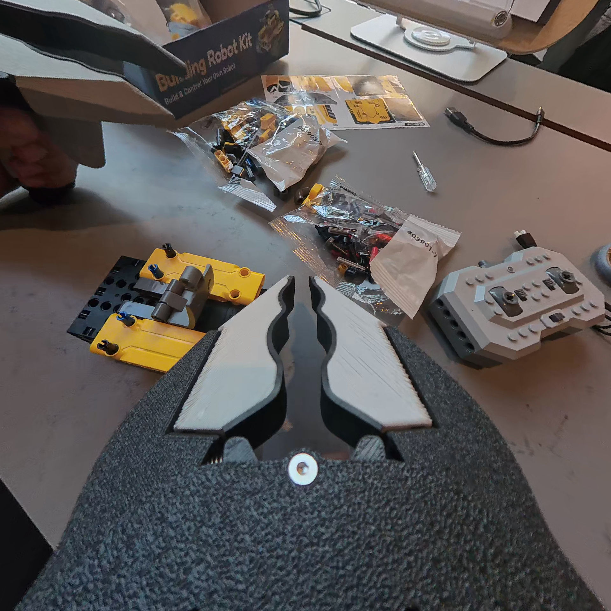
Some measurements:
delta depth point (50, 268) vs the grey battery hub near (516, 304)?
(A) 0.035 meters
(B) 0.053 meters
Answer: (A) 0.035 meters
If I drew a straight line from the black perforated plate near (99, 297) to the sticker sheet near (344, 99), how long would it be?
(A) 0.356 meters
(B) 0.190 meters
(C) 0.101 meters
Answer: (A) 0.356 meters
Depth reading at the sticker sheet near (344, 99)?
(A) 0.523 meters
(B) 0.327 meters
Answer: (B) 0.327 meters
